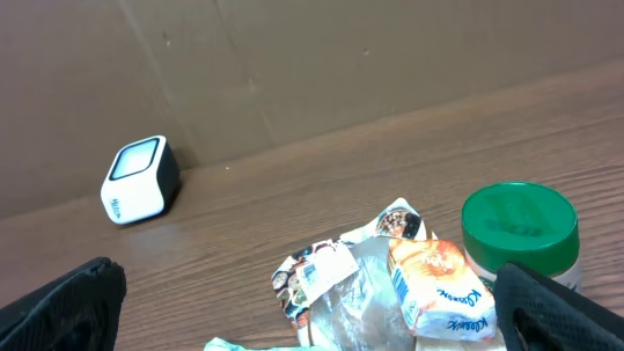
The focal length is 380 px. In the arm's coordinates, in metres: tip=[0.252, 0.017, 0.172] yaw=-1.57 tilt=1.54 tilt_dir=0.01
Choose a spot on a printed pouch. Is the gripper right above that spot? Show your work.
Printed pouch: at (331, 264)
Spot straight below the gripper: below the image
Offset right in the image ≈ -0.036 m
Offset up in the image ≈ 0.165 m
Image right, in the arm's axes = (cos(yaw), sin(yaw)) = (cos(-1.57), sin(-1.57)) = (0.001, -1.000)
Image up, in the arm's axes = (-sin(yaw), cos(yaw)) = (1.000, 0.001)
Move = offset right × image right + offset up × image up = -0.036 × (0.001, -1.000) + 0.165 × (1.000, 0.001) = (0.165, 0.036) m
Target = tip + move = (0.252, 0.017) + (0.165, 0.036) = (0.417, 0.053) m
Length of the move = √(0.165² + 0.036²) = 0.169 m
Lined up (within 0.02 m)? 0.169 ≥ 0.02, so no
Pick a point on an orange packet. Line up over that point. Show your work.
Orange packet: at (441, 289)
Spot straight below the gripper: below the image
Offset right in the image ≈ 0.040 m
Offset up in the image ≈ 0.099 m
Image right, in the arm's axes = (cos(yaw), sin(yaw)) = (cos(-1.57), sin(-1.57)) = (0.001, -1.000)
Image up, in the arm's axes = (-sin(yaw), cos(yaw)) = (1.000, 0.001)
Move = offset right × image right + offset up × image up = 0.040 × (0.001, -1.000) + 0.099 × (1.000, 0.001) = (0.099, -0.040) m
Target = tip + move = (0.252, 0.017) + (0.099, -0.040) = (0.351, -0.023) m
Length of the move = √(0.099² + (-0.040)²) = 0.107 m
Lined up already (within 0.02 m)? 0.107 ≥ 0.02, so no
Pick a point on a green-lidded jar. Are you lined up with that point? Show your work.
Green-lidded jar: at (519, 228)
Spot straight below the gripper: below the image
Offset right in the image ≈ 0.093 m
Offset up in the image ≈ 0.107 m
Image right, in the arm's axes = (cos(yaw), sin(yaw)) = (cos(-1.57), sin(-1.57)) = (0.001, -1.000)
Image up, in the arm's axes = (-sin(yaw), cos(yaw)) = (1.000, 0.001)
Move = offset right × image right + offset up × image up = 0.093 × (0.001, -1.000) + 0.107 × (1.000, 0.001) = (0.107, -0.093) m
Target = tip + move = (0.252, 0.017) + (0.107, -0.093) = (0.359, -0.076) m
Length of the move = √(0.107² + (-0.093)²) = 0.142 m
Lined up (within 0.02 m)? 0.142 ≥ 0.02, so no
